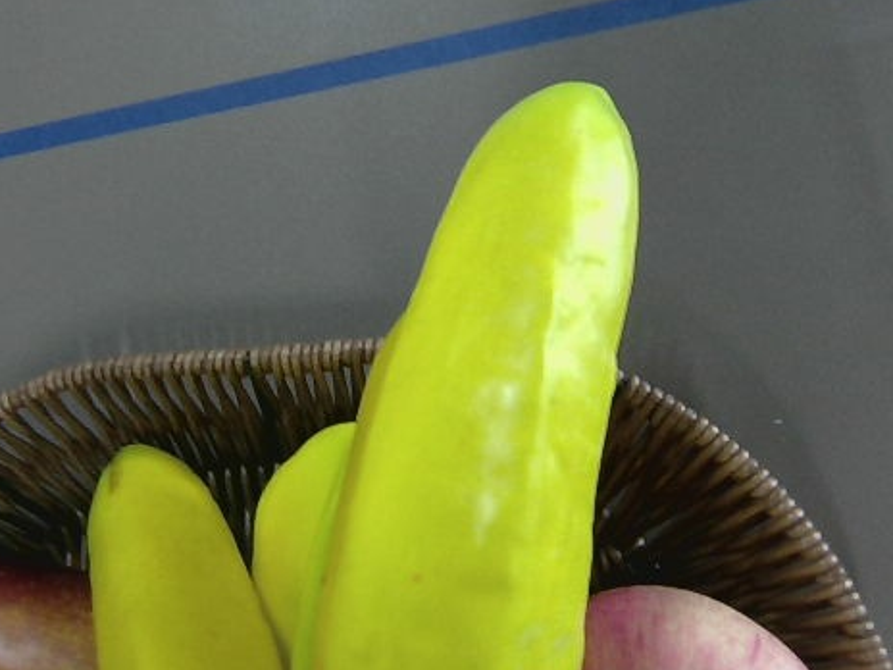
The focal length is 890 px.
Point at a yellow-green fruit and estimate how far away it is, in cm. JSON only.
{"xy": [187, 651], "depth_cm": 21.3}
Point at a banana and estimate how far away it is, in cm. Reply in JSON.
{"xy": [295, 516], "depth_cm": 23.6}
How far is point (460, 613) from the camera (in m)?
0.131
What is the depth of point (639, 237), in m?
0.287
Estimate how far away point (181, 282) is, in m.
0.318
